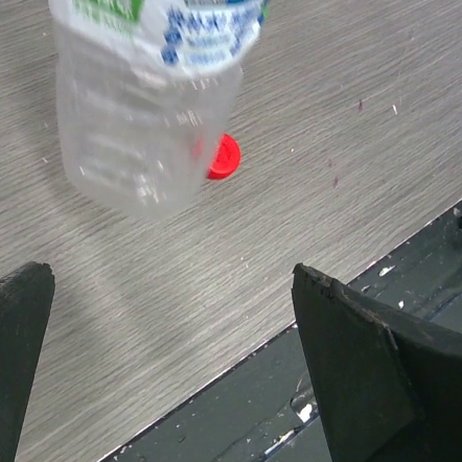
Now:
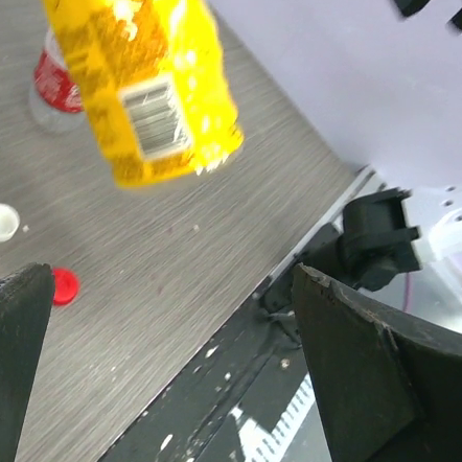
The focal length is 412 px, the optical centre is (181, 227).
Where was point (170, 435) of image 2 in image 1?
hidden
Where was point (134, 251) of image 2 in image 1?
[311, 126]
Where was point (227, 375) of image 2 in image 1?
[400, 303]
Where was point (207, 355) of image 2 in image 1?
[380, 274]
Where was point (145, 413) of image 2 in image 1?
[296, 325]
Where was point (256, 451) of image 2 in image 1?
hidden
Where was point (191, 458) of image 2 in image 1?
hidden
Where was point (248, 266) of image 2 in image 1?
[454, 171]
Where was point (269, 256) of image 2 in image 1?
out of view
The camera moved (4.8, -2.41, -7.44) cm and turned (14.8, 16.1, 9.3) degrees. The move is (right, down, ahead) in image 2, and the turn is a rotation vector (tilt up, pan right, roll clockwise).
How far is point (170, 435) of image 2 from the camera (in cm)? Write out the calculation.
Same point in image 1: hidden, so can't triangulate
Depth ≈ 34.9 cm
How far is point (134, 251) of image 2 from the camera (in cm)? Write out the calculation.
Same point in image 1: (311, 126)
Lens distortion: small
Without the rotation = (311, 126) rotated by (-14.8, -16.1, -9.3) degrees = (181, 227)
Parallax in x = 181 − 134 = 47 px
Pixels from centre = 181 − 181 = 0 px
Depth = (focal length × move right − pixels from centre × move ahead) / parallax = (412 × 4.8 − 0 × (-7.44)) / 47 = (1977.6 − 0) / 47 = 1977.6 / 47 = 42.1 cm
